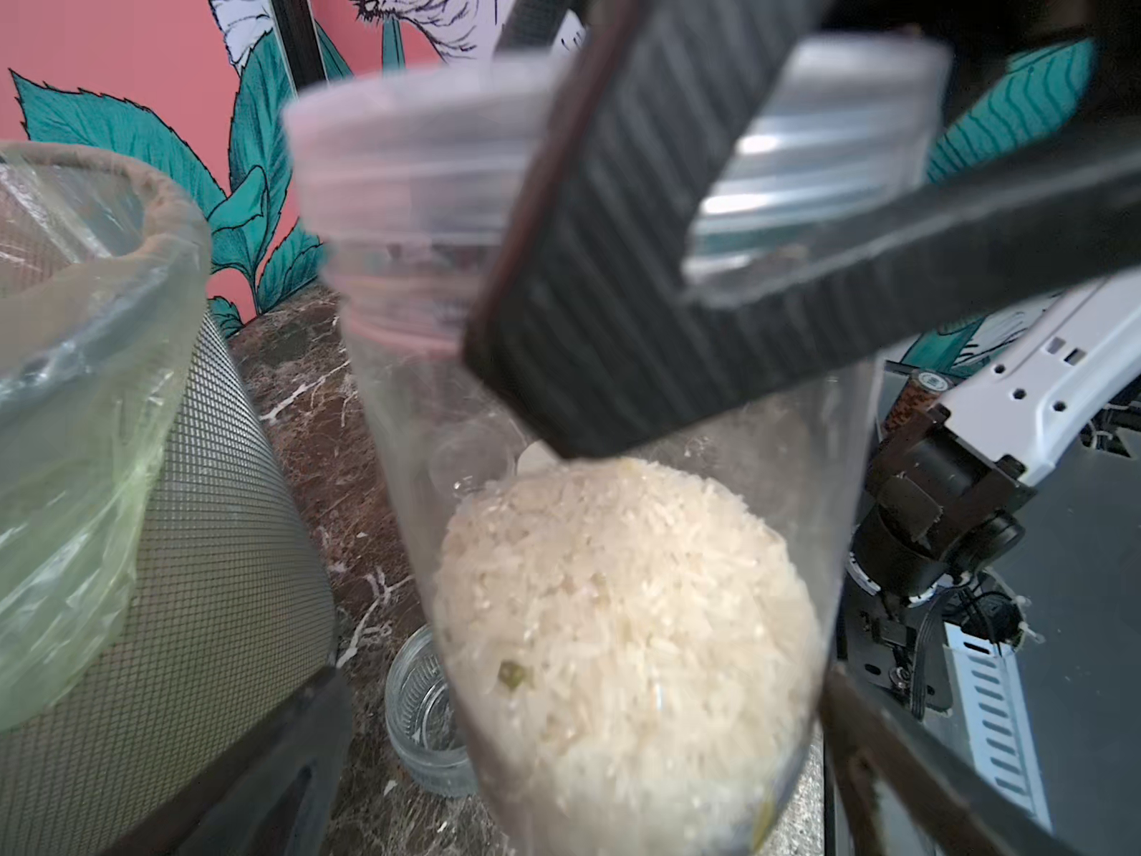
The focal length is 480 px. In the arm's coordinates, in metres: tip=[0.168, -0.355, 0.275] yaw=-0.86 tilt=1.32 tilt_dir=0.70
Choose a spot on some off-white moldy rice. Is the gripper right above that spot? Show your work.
Off-white moldy rice: pixel (618, 617)
Where the gripper would land: (580, 689)
Error right in the picture ≈ 0.006 m
Error up in the picture ≈ 0.003 m
Picture right, in the arm's axes = (cos(yaw), sin(yaw)) = (cos(-0.86), sin(-0.86)) = (0.652, -0.758)
Picture up, in the arm's axes = (-sin(yaw), cos(yaw)) = (0.758, 0.652)
Move = error right × picture right + error up × picture up = 0.006 × (0.652, -0.758) + 0.003 × (0.758, 0.652) = (0.006, -0.003) m
New position = tip + move = (0.168, -0.355) + (0.006, -0.003) = (0.174, -0.358) m
Distance to move = √(0.006² + (-0.003)²) = 0.007 m
Lined up (within 0.02 m)? 0.007 < 0.02, so yes
